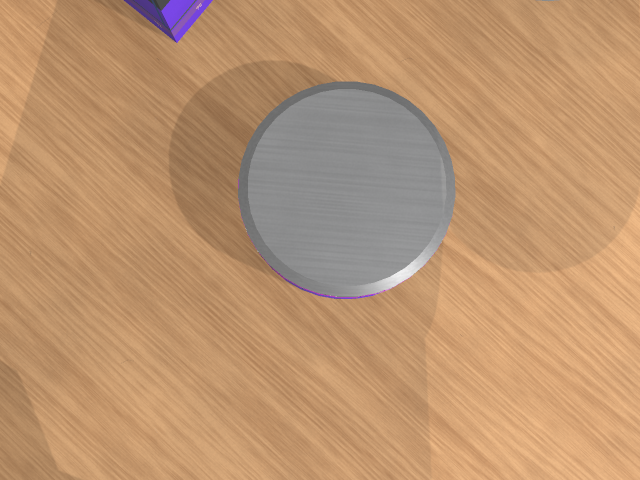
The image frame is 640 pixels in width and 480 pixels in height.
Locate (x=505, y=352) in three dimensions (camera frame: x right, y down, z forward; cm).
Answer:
(7.7, 4.7, 44.7)

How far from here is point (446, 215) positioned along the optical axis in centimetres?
41.8

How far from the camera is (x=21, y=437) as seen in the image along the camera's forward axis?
0.444m

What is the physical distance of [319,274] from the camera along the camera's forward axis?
415 mm

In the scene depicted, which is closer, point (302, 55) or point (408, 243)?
point (408, 243)

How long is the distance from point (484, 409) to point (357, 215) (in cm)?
10.0

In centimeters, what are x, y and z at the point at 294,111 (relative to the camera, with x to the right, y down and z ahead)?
(-1.0, -5.0, 42.0)

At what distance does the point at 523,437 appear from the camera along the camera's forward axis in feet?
1.457

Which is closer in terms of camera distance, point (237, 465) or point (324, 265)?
point (324, 265)

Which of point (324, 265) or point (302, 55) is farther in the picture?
point (302, 55)

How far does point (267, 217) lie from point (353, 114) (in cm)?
5.2

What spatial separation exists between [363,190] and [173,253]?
0.289 ft

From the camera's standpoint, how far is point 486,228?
0.452 m

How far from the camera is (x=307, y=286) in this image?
1.369 feet

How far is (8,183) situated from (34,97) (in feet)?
0.125

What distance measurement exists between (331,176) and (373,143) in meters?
0.021

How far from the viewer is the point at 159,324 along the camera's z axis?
1.469ft

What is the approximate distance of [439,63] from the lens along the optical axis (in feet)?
1.501

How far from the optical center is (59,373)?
0.446m

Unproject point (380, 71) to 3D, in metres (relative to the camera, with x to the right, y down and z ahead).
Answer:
(0.026, -0.071, 0.457)

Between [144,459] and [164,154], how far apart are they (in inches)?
4.98
